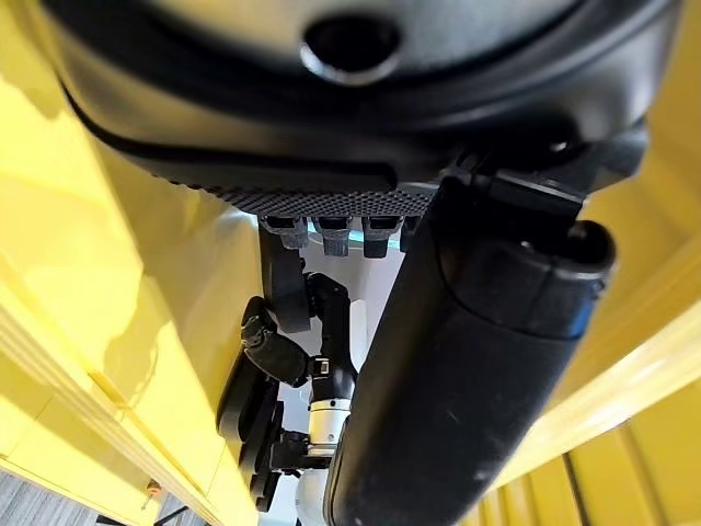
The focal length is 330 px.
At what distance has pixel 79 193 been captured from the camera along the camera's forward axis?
123 millimetres

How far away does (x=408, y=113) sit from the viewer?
0.051 metres

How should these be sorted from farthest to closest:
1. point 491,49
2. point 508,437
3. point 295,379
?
point 295,379 → point 508,437 → point 491,49

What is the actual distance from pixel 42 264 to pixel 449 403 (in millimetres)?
145

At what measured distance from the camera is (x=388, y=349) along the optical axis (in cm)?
7.6

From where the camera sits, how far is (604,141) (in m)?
0.054

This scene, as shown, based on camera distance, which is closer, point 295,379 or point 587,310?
point 587,310

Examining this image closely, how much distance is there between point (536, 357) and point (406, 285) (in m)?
0.027

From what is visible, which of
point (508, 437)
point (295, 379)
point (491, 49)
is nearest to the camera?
point (491, 49)

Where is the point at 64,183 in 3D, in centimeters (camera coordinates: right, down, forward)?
(-10.9, -3.4, 11.9)

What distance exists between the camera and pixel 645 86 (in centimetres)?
4.6

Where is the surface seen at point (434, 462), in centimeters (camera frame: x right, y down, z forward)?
(1.6, 4.5, 8.0)

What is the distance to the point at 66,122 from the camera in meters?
0.131

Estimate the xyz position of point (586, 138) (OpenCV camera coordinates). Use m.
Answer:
(0.035, -0.022, 0.053)

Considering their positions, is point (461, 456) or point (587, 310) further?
point (461, 456)

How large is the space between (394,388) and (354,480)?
3.3cm

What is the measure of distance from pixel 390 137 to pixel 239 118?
0.083 feet

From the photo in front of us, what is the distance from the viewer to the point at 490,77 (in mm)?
47

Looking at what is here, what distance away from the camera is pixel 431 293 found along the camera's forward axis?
2.52 inches

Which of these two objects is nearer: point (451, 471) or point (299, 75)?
point (299, 75)

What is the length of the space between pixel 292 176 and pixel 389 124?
2.1 centimetres

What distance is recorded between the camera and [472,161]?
0.056 m
